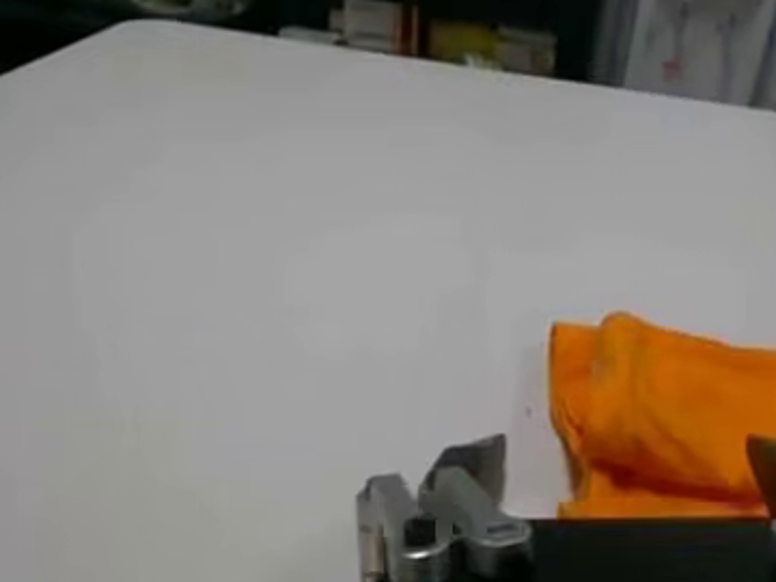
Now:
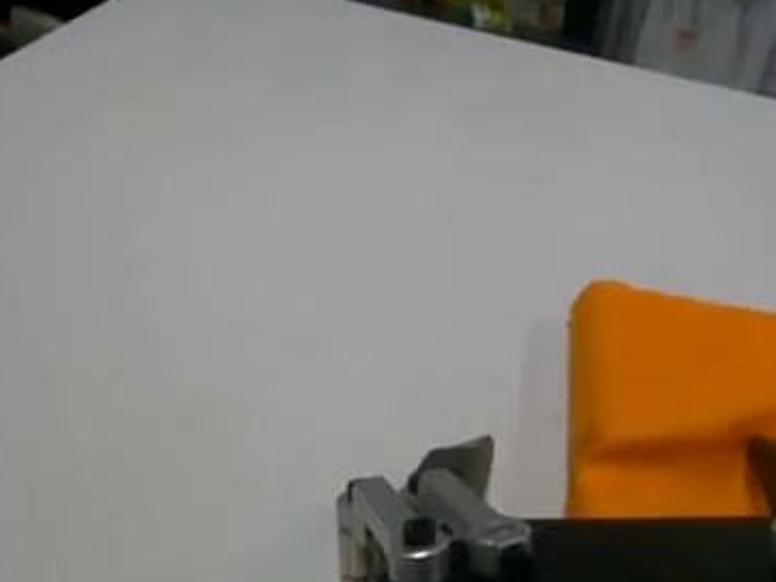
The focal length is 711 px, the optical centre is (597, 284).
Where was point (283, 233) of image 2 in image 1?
[185, 230]
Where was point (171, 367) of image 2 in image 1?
[49, 337]
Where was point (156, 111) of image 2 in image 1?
[88, 136]
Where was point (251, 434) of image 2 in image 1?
[112, 389]
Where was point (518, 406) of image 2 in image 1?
[378, 362]
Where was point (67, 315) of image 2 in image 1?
out of view
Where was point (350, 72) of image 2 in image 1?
[284, 98]
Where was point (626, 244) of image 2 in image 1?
[524, 228]
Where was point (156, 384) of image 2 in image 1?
[31, 351]
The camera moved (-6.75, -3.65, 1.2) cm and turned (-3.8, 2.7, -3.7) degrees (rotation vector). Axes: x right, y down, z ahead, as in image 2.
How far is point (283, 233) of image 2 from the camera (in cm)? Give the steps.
Same point in image 1: (185, 230)
Lens distortion: small
Without the rotation = (185, 230) rotated by (3.8, -2.7, 3.7) degrees = (141, 151)
Parallax in x = 141 − 283 = -142 px
Pixels from centre = 141 − 597 = -456 px
Depth = (focal length × move right − pixels from centre × move ahead) ÷ parallax = (711 × (-6.75) − (-456) × 1.2) ÷ (-142) = (-4799.25 − (-547.2)) ÷ (-142) = -4252.05 ÷ (-142) = 29.9 cm
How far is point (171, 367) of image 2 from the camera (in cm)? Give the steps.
Same point in image 1: (49, 337)
Lens distortion: small
Without the rotation = (49, 337) rotated by (3.8, -2.7, 3.7) degrees = (-7, 253)
Parallax in x = -7 − 171 = -178 px
Pixels from centre = -7 − 597 = -604 px
Depth = (focal length × move right − pixels from centre × move ahead) ÷ parallax = (711 × (-6.75) − (-604) × 1.2) ÷ (-178) = (-4799.25 − (-724.8)) ÷ (-178) = -4074.45 ÷ (-178) = 22.9 cm
